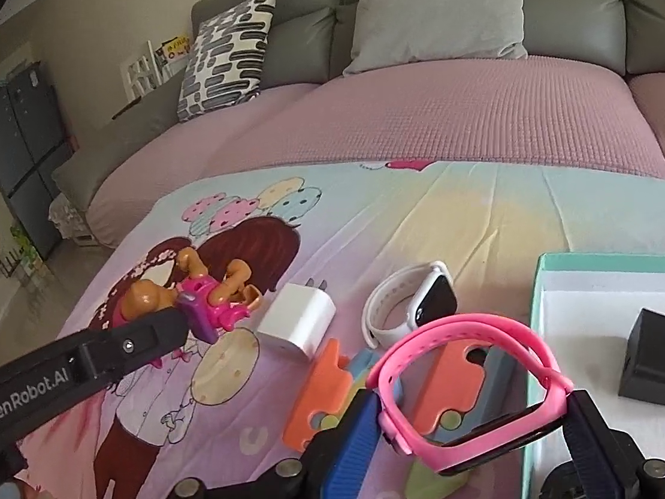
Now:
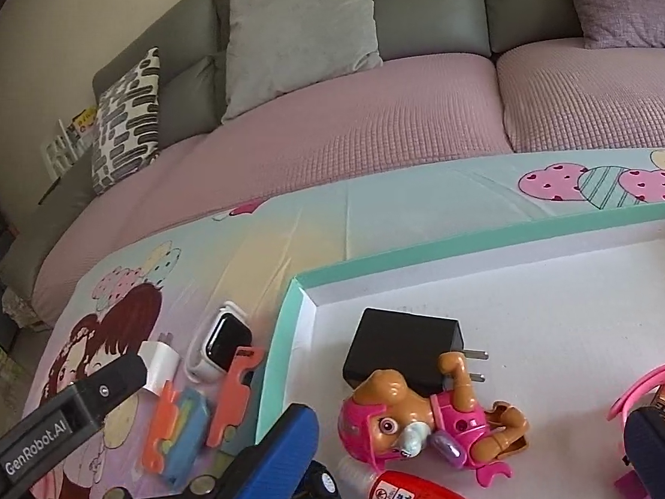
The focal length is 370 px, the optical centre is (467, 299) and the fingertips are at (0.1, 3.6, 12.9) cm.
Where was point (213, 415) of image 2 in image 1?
[420, 393]
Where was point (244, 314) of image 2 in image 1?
[450, 280]
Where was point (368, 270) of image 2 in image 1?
[619, 268]
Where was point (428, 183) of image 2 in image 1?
[631, 192]
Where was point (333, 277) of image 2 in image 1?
[577, 266]
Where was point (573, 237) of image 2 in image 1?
out of view
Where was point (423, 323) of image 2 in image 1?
out of view
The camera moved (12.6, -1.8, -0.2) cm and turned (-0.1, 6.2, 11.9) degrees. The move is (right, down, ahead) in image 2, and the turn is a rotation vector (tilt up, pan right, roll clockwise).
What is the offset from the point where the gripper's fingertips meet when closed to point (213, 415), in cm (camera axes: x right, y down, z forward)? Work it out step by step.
Match in image 1: (420, 393)
Lens distortion: too large to triangulate
Depth ≈ 19.8 cm
Right of the camera ≈ -17.3 cm
Down from the camera ≈ 7.9 cm
Offset = (right, down, depth) - fingertips = (-17.3, 7.9, 19.8) - (0.1, 3.6, 12.9) = (-17.4, 4.3, 6.9) cm
Between the fingers? no
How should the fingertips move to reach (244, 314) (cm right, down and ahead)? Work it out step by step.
Match in image 1: (450, 280)
Lens distortion: too large to triangulate
Depth ≈ 23.6 cm
Right of the camera ≈ -16.5 cm
Down from the camera ≈ 1.1 cm
Offset = (right, down, depth) - fingertips = (-16.5, 1.1, 23.6) - (0.1, 3.6, 12.9) = (-16.6, -2.5, 10.7) cm
Between the fingers? no
